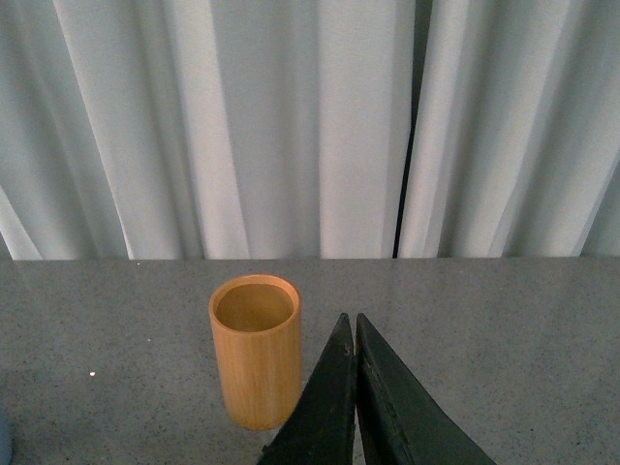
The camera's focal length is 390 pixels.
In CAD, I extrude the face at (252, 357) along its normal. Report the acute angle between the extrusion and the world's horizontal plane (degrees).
Roughly 0 deg

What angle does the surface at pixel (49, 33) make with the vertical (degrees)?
Roughly 7 deg

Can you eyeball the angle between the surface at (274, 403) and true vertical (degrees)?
Roughly 2 deg

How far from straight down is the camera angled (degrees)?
Roughly 61 deg

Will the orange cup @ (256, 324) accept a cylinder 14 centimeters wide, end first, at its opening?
No

